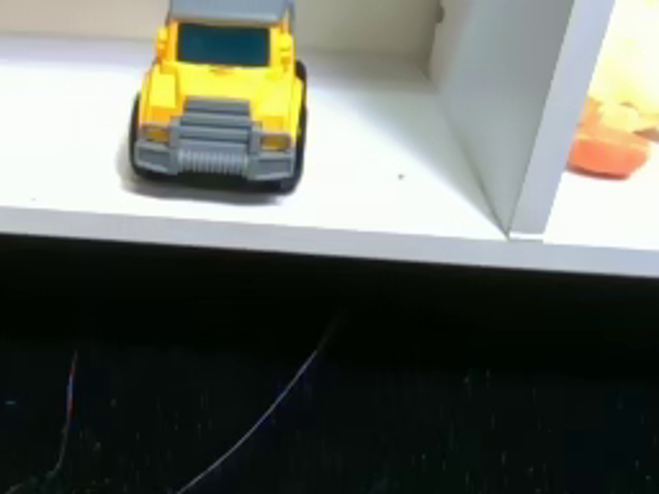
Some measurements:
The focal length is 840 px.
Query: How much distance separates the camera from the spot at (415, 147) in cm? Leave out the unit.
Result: 37.0
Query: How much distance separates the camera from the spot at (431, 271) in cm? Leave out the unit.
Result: 47.0
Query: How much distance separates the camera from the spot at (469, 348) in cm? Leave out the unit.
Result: 41.3
